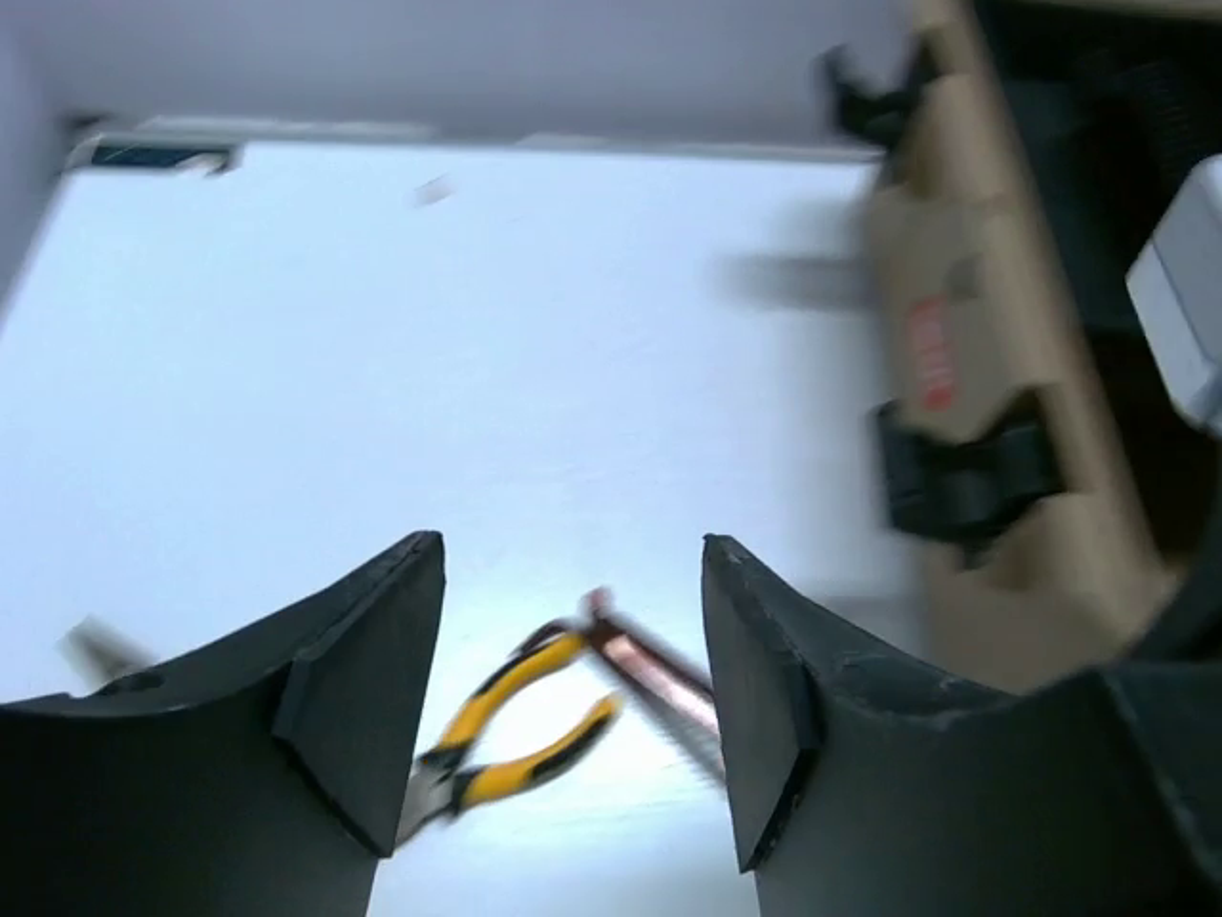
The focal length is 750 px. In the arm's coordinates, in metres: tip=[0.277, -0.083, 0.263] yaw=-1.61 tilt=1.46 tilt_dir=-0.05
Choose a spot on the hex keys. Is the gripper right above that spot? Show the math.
Hex keys: pixel (659, 675)
Spot straight below the gripper: (531, 781)
Offset right in the picture ≈ 0.065 m
Offset up in the picture ≈ 0.055 m
Picture right, in the arm's axes = (cos(yaw), sin(yaw)) = (cos(-1.61), sin(-1.61)) = (-0.039, -0.999)
Picture up, in the arm's axes = (-sin(yaw), cos(yaw)) = (0.999, -0.039)
Move = offset right × picture right + offset up × picture up = 0.065 × (-0.039, -0.999) + 0.055 × (0.999, -0.039) = (0.052, -0.067) m
New position = tip + move = (0.277, -0.083) + (0.052, -0.067) = (0.329, -0.150) m
Length of the move = √(0.052² + (-0.067)²) = 0.085 m
Lined up (within 0.02 m)? 0.085 ≥ 0.02, so no
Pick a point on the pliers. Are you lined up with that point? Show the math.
Pliers: pixel (503, 780)
Spot straight below the gripper: (531, 781)
Offset right in the picture ≈ -0.013 m
Offset up in the picture ≈ 0.000 m
Picture right, in the arm's axes = (cos(yaw), sin(yaw)) = (cos(-1.61), sin(-1.61)) = (-0.039, -0.999)
Picture up, in the arm's axes = (-sin(yaw), cos(yaw)) = (0.999, -0.039)
Move = offset right × picture right + offset up × picture up = -0.013 × (-0.039, -0.999) + 0.000 × (0.999, -0.039) = (0.001, 0.013) m
New position = tip + move = (0.277, -0.083) + (0.001, 0.013) = (0.278, -0.070) m
Length of the move = √(0.001² + 0.013²) = 0.013 m
Lined up (within 0.02 m)? 0.013 < 0.02, so yes
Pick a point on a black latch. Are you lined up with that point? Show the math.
Black latch: pixel (965, 469)
Spot straight below the gripper: (531, 781)
Offset right in the picture ≈ 0.169 m
Offset up in the picture ≈ 0.100 m
Picture right, in the arm's axes = (cos(yaw), sin(yaw)) = (cos(-1.61), sin(-1.61)) = (-0.039, -0.999)
Picture up, in the arm's axes = (-sin(yaw), cos(yaw)) = (0.999, -0.039)
Move = offset right × picture right + offset up × picture up = 0.169 × (-0.039, -0.999) + 0.100 × (0.999, -0.039) = (0.093, -0.173) m
New position = tip + move = (0.277, -0.083) + (0.093, -0.173) = (0.370, -0.256) m
Length of the move = √(0.093² + (-0.173)²) = 0.196 m
Lined up (within 0.02 m)? 0.196 ≥ 0.02, so no
